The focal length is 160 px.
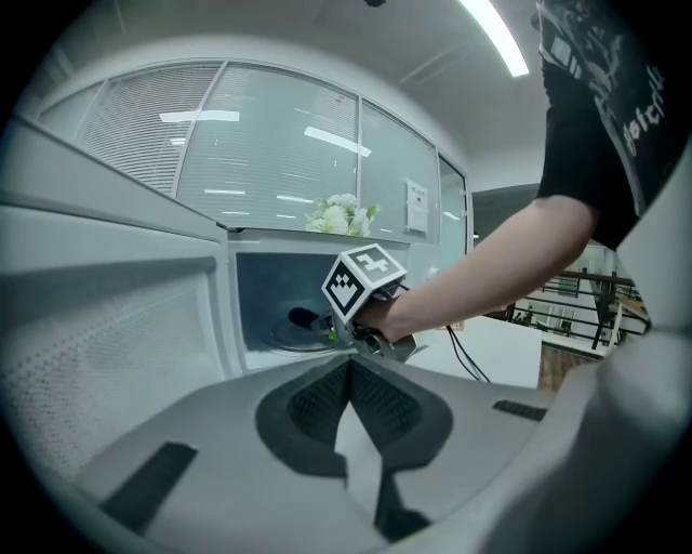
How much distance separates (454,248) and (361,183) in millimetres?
1573

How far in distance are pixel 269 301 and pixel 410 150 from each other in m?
1.727

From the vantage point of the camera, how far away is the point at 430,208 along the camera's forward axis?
4.892 feet

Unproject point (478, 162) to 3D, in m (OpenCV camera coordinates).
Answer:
(2.019, -1.744, 1.800)

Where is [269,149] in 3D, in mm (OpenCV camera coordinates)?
(-439, -715, 736)

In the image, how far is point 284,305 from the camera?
1.596ft

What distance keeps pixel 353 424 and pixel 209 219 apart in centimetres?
28.9

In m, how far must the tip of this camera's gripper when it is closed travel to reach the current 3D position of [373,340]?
0.119

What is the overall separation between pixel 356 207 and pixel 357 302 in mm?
263

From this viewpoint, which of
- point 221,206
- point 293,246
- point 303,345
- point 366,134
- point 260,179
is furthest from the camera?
point 366,134

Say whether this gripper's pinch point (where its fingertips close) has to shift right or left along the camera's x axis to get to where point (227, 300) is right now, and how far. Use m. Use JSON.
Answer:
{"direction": "left", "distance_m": 0.153}

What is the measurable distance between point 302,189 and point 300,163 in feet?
0.551

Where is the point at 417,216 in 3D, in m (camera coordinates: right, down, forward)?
(0.650, -0.544, 1.387)

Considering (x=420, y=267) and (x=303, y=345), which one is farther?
(x=420, y=267)

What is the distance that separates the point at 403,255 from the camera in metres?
0.335

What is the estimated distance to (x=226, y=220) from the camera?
692 millimetres

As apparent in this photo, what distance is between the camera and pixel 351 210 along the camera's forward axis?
360 mm

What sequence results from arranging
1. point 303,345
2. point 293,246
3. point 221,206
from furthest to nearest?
point 221,206 → point 303,345 → point 293,246

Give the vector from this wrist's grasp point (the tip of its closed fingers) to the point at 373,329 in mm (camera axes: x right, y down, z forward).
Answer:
(29, 23, 113)

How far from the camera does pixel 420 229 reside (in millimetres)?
1418

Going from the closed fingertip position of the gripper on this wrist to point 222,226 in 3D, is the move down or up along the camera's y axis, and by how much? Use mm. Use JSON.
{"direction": "up", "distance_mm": 108}

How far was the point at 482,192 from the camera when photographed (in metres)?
1.851

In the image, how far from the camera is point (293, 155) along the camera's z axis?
80.7cm

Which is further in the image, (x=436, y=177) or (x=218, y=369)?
(x=436, y=177)

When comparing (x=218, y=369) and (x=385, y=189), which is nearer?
(x=218, y=369)

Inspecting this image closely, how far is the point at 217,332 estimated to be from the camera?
0.147 metres

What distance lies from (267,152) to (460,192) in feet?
7.924
